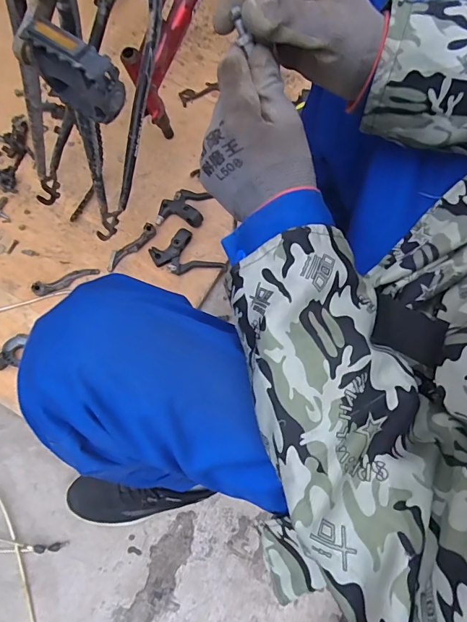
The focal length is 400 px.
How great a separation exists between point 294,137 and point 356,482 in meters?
0.24

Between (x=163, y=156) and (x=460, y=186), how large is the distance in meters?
0.64

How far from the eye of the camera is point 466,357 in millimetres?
234

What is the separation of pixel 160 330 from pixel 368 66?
0.26 metres

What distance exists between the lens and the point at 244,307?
29.1cm

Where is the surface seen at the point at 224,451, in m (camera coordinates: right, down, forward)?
(-0.006, 0.097, 0.279)

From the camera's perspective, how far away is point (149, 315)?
303mm

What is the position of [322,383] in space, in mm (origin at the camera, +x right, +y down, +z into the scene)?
(55, 45, 250)

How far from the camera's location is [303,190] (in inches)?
12.16

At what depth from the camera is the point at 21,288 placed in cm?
77.0

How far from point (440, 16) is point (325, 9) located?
0.09 m

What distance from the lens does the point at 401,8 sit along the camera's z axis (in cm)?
30.4

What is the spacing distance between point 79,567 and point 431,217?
70.7cm

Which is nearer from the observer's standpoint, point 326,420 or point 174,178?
point 326,420

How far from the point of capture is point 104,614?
62.9 centimetres

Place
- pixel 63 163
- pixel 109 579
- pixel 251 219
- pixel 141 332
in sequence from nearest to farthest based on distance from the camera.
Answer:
pixel 141 332 < pixel 251 219 < pixel 109 579 < pixel 63 163

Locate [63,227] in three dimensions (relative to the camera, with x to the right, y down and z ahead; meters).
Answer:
(-0.339, -0.165, 0.805)

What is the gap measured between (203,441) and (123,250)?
587 mm

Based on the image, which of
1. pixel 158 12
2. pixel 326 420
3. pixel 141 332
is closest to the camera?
pixel 326 420

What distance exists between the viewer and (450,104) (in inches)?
12.80

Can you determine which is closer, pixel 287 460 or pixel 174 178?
pixel 287 460

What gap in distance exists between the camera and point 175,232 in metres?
0.80

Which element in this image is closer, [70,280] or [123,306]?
[123,306]
